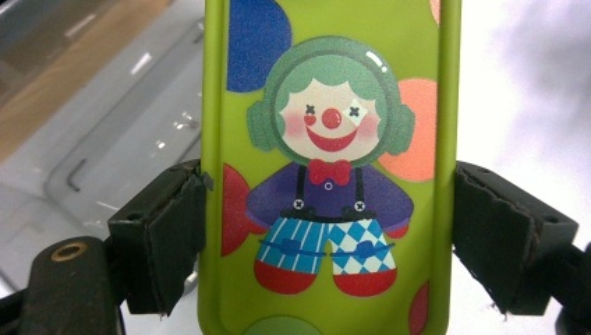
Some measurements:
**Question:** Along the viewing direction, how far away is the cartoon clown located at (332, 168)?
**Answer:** Approximately 83 mm

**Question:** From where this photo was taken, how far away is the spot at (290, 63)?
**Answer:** Approximately 82 mm

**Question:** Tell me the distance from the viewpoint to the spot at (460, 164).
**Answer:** Approximately 86 mm

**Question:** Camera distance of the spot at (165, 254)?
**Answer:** Approximately 66 mm

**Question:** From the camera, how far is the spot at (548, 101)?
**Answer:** Approximately 224 mm

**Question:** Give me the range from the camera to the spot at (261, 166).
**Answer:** Approximately 83 mm

